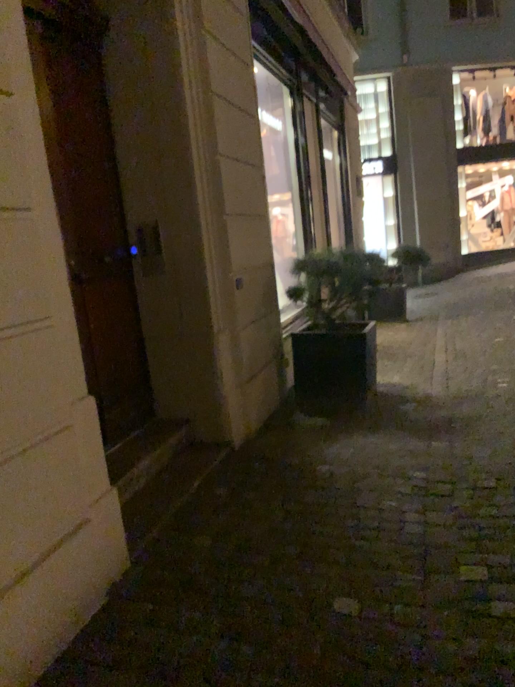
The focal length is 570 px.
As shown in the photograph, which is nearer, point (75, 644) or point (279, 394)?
point (75, 644)

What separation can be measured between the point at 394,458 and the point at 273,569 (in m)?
1.30

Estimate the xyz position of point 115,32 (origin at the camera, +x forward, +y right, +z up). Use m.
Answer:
(3.47, -0.85, 1.84)

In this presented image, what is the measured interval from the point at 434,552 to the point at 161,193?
2555 mm

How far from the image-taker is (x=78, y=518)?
6.94 ft

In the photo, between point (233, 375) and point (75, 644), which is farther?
point (233, 375)

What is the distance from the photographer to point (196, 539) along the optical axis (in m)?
2.58

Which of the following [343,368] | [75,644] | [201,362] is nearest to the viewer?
[75,644]

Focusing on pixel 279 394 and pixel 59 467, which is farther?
pixel 279 394

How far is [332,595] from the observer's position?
2115 millimetres

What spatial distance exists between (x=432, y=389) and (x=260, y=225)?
1937 mm

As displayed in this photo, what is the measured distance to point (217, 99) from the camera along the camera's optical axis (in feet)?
12.6

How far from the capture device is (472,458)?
10.6 ft

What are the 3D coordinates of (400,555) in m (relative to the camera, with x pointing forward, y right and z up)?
(2.33, 0.58, -0.89)

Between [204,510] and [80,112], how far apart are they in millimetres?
2349

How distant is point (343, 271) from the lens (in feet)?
15.5

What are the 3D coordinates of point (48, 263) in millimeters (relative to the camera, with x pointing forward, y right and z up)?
(2084, -755, 264)

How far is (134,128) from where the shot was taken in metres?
3.57

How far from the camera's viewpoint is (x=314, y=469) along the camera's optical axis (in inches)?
130

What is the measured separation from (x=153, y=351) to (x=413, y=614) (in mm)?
2383

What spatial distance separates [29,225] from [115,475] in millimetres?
1545

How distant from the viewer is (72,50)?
10.7 feet

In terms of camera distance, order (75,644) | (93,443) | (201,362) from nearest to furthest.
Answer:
(75,644)
(93,443)
(201,362)
